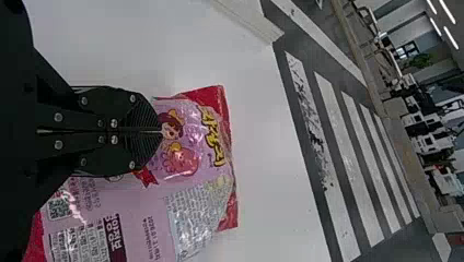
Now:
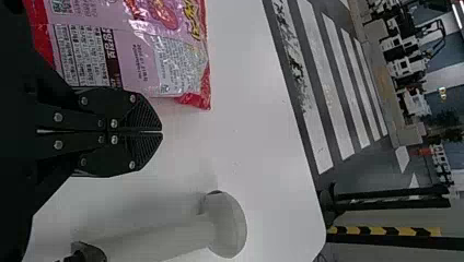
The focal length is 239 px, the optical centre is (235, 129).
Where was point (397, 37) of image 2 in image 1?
[418, 114]
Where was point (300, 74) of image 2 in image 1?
[320, 150]
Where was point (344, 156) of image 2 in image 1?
[372, 243]
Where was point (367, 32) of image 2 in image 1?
[386, 108]
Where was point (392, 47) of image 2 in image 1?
[414, 123]
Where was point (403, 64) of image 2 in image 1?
[428, 141]
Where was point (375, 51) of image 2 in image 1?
[397, 127]
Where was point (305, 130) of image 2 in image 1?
[327, 210]
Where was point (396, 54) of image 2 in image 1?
[419, 129]
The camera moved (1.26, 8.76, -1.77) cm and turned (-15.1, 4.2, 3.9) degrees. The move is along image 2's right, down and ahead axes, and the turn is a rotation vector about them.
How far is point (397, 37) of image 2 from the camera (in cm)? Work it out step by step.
Match in image 1: (418, 114)
Lens distortion: small
Corrected for the turn = (418, 114) rotated by (15.1, -4.2, -3.9) degrees = (398, 38)
Parallax in x = 398 - 397 = 1 px, too small to triangulate
Depth ≈ 734.6 cm
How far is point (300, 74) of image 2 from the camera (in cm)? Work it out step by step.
Match in image 1: (320, 150)
Lens distortion: small
Corrected for the turn = (320, 150) rotated by (15.1, -4.2, -3.9) degrees = (301, 82)
Parallax in y = 82 - 74 = 8 px, too small to triangulate
Depth ≈ 252.1 cm
